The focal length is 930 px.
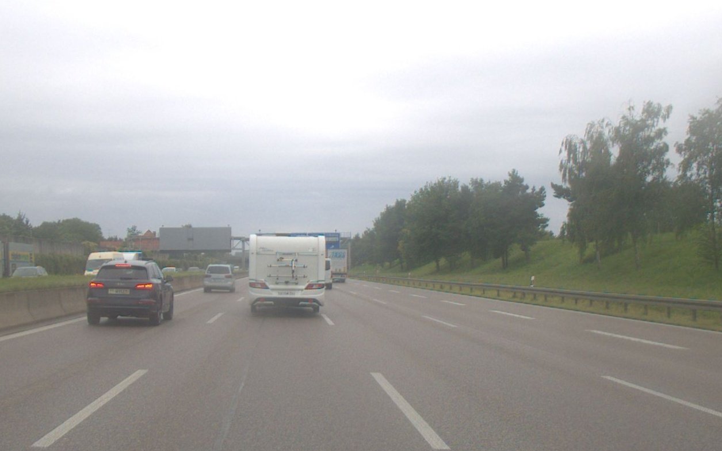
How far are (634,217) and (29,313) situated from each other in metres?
51.5

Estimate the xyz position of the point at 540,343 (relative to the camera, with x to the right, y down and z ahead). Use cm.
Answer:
(396, 249, 2075)

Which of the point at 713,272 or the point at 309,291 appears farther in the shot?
the point at 713,272

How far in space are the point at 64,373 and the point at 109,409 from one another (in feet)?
11.9

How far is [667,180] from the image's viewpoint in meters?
67.2

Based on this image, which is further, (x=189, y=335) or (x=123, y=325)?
(x=123, y=325)

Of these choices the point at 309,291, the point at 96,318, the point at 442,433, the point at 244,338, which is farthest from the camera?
the point at 309,291

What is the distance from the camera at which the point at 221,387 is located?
39.1 feet

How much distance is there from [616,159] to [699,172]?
492 inches

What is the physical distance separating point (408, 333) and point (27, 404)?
1349 cm

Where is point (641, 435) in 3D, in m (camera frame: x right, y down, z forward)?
(2.67, 1.92, 8.99)

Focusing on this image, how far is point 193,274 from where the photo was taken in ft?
224

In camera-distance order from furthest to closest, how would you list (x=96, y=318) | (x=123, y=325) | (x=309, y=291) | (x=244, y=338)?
(x=309, y=291) > (x=123, y=325) > (x=96, y=318) > (x=244, y=338)

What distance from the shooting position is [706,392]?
12.5 meters

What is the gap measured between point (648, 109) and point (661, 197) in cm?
610

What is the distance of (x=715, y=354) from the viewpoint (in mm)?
18708

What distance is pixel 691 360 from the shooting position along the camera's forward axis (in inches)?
684

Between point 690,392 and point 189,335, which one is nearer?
point 690,392

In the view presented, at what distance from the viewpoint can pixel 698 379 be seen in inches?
566

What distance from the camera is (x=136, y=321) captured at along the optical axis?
22229 millimetres

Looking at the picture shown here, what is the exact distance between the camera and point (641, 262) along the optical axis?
220 feet

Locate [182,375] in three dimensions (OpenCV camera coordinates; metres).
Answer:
(-2.56, 2.06, 13.13)

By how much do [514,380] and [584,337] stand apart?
390 inches
